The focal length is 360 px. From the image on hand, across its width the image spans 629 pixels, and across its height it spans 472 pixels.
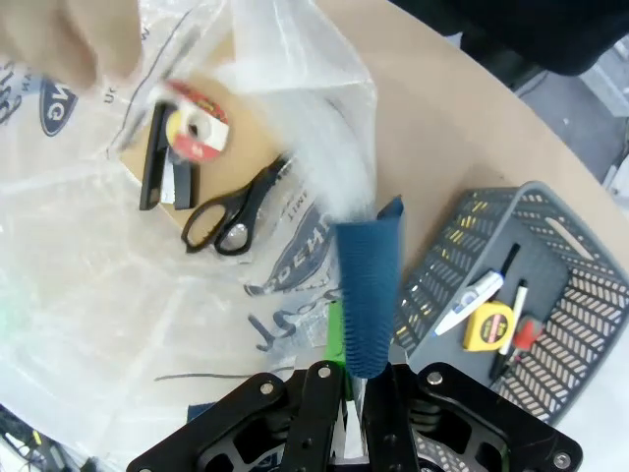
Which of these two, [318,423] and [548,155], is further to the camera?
[548,155]

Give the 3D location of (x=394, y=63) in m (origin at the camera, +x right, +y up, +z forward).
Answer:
(0.086, 0.193, 0.345)

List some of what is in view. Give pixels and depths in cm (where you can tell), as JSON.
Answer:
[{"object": "basket", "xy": [580, 246]}, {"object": "tape roll", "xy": [198, 133], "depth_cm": 30.1}, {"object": "black stapler", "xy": [162, 167], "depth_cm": 32.7}, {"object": "yellow tape measure", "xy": [488, 324], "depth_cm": 36.9}]

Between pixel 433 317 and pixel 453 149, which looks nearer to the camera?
pixel 433 317

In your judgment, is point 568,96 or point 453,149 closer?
point 453,149

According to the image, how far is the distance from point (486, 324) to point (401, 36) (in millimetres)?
338

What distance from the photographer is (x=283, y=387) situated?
100 millimetres

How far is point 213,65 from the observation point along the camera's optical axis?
342 mm

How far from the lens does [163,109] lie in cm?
31.9

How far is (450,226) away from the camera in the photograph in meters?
0.358

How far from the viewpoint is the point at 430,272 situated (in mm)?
335

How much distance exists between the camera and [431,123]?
1.173 ft

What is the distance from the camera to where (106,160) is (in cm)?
32.0

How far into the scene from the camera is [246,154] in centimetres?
36.2

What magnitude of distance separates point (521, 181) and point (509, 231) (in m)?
0.062

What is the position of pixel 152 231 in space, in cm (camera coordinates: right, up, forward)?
(-17.0, 1.1, 34.6)

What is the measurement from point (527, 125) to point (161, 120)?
410mm

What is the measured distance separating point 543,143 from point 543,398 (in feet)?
1.005
